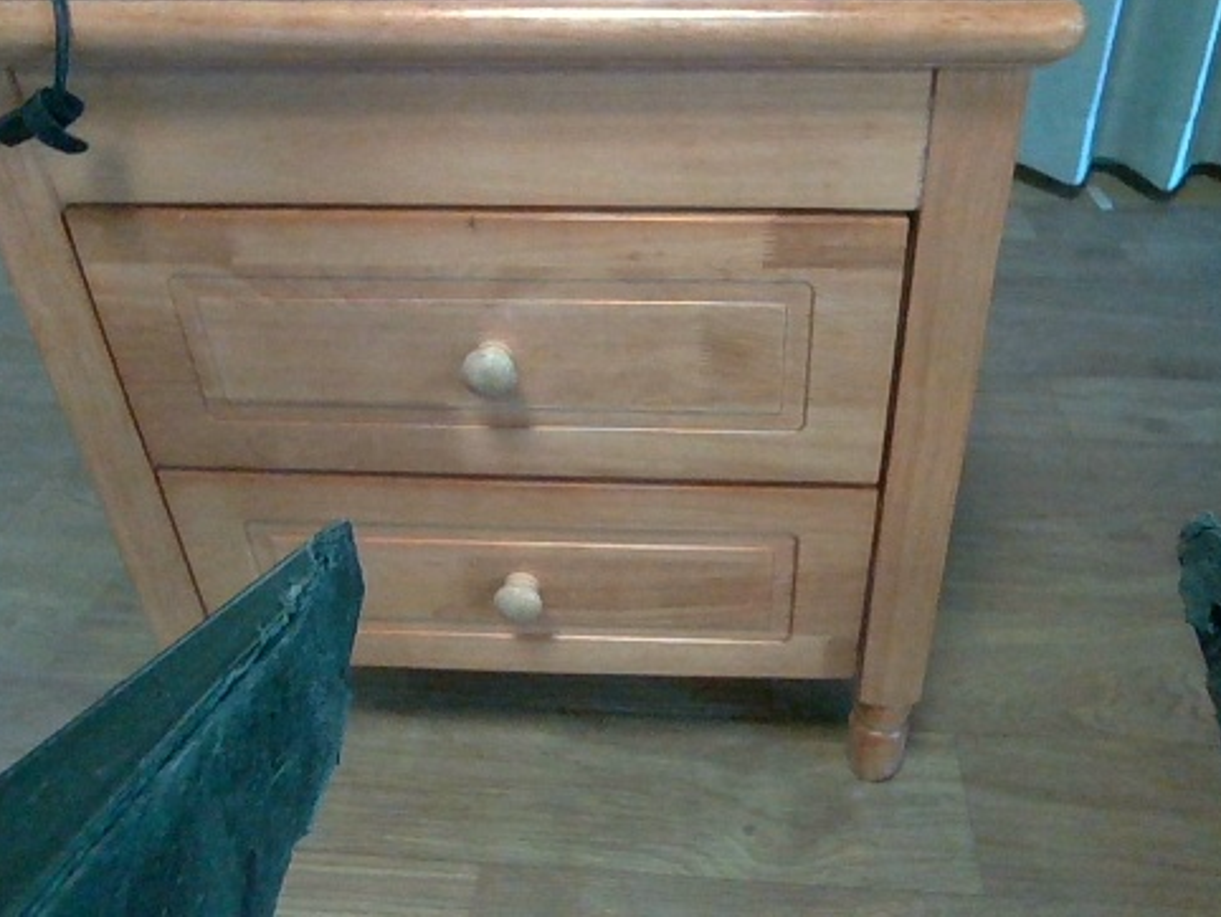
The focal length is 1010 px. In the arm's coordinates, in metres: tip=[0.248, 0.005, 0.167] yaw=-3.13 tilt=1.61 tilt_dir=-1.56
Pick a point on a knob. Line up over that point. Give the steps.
Knob: pixel (490, 366)
Where the gripper would land: below the picture
Offset right in the picture: about -0.097 m
Offset up in the picture: about 0.315 m
Picture right, in the arm's axes = (cos(yaw), sin(yaw)) = (cos(-3.13), sin(-3.13)) = (-1.000, -0.012)
Picture up, in the arm's axes = (-sin(yaw), cos(yaw)) = (0.012, -1.000)
Move = offset right * picture right + offset up * picture up = -0.097 * (-1.000, -0.012) + 0.315 * (0.012, -1.000) = (0.101, -0.314) m
Target = tip + move = (0.248, 0.005) + (0.101, -0.314) = (0.349, -0.309) m
Distance to move = sqrt(0.101^2 + (-0.314)^2) = 0.330 m
Lined up before moving (within 0.02 m)? 0.330 >= 0.02, so no
